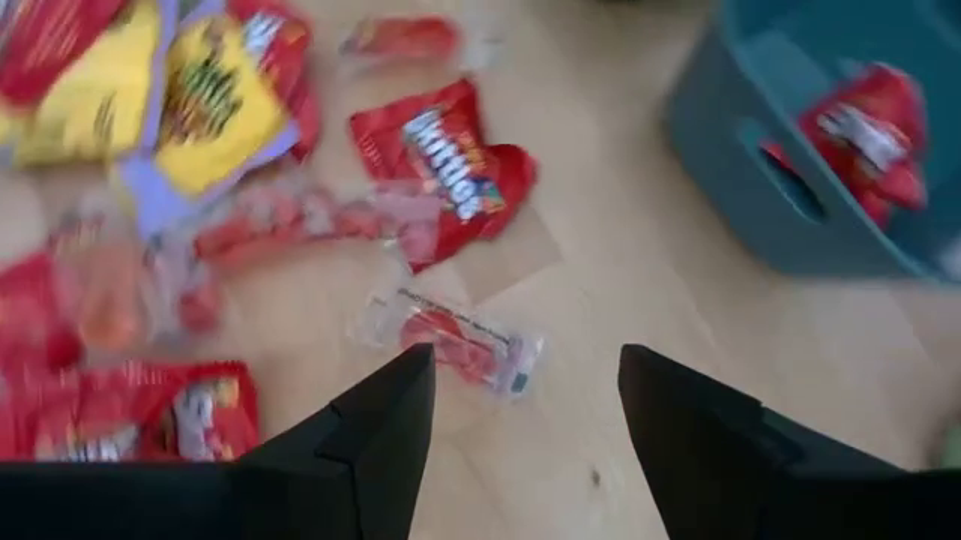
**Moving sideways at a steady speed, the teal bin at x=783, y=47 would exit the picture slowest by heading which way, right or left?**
left

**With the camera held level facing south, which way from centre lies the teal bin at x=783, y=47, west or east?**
west

